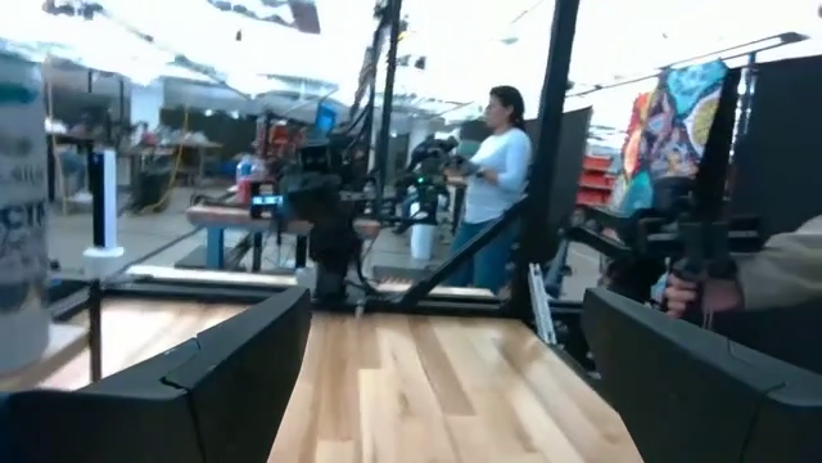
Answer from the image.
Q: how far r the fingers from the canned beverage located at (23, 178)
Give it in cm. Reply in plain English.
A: The canned beverage located at (23, 178) sits 22.6 centimetres from the gripper's fingertips.
